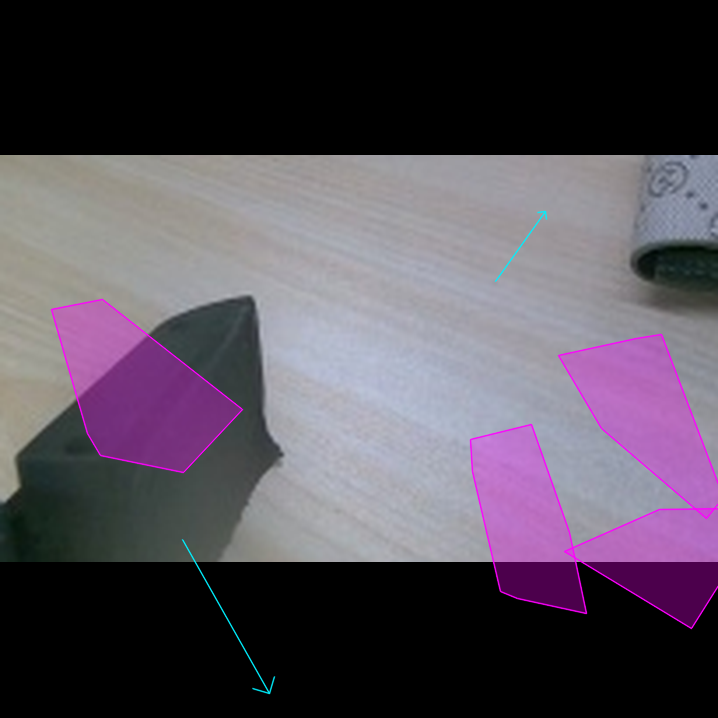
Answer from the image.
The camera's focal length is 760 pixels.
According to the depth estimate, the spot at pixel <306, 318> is 18.7 cm from the camera.
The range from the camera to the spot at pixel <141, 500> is 7.0 cm.
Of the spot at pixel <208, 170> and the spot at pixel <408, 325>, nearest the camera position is the spot at pixel <408, 325>.
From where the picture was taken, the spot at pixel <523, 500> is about 14.7 cm away.
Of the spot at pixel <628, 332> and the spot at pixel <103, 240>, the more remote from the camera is the spot at pixel <103, 240>.
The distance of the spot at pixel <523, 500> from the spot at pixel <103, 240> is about 14.3 cm.
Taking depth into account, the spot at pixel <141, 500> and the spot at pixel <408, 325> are 11.1 cm apart.
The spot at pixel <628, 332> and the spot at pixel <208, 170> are 13.2 cm apart.
